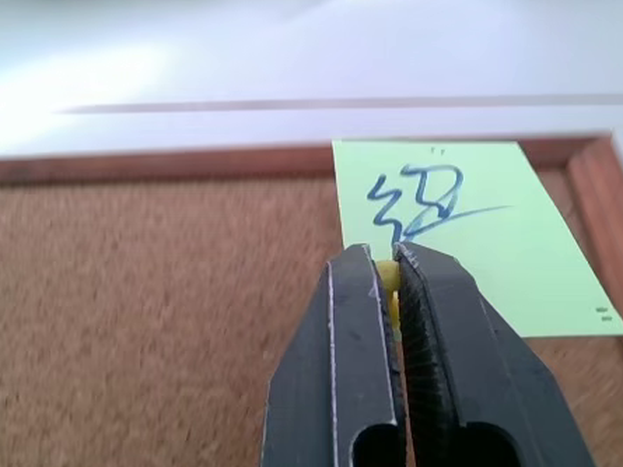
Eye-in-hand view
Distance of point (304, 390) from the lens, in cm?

6.3 cm

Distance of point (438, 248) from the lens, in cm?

13.5 cm

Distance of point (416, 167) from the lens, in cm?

16.5 cm

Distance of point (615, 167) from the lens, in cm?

18.6 cm

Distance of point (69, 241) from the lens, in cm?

20.2 cm

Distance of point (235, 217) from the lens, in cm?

19.9 cm

